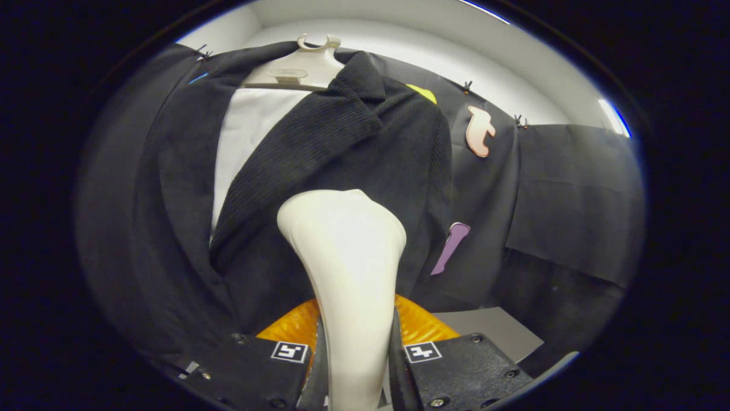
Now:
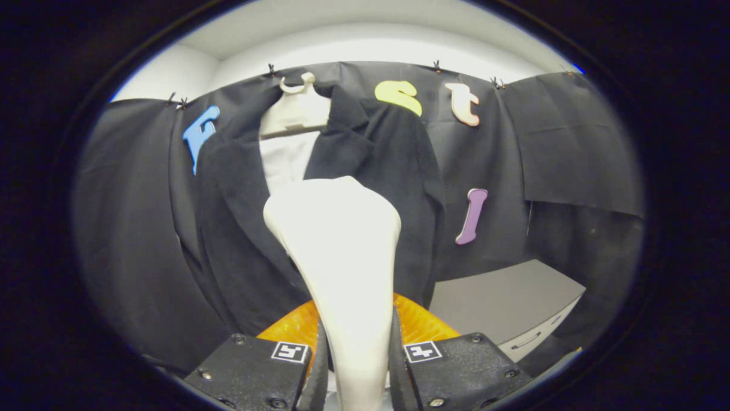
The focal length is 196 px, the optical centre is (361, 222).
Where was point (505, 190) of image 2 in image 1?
[487, 232]
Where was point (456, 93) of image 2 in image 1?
[476, 118]
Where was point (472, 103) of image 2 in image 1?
[488, 134]
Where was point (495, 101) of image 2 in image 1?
[510, 139]
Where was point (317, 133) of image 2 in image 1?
[310, 92]
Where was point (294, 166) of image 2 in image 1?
[263, 123]
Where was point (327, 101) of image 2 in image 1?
[342, 66]
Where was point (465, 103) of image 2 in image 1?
[481, 132]
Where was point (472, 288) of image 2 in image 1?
hidden
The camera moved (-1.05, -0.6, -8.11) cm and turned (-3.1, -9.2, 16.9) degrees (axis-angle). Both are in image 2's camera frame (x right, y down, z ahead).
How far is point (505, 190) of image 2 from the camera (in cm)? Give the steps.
Match in image 1: (487, 232)
Lens distortion: too large to triangulate
Depth ≈ 74.1 cm
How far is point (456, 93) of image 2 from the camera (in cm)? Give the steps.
Match in image 1: (476, 118)
Lens distortion: too large to triangulate
Depth ≈ 59.4 cm
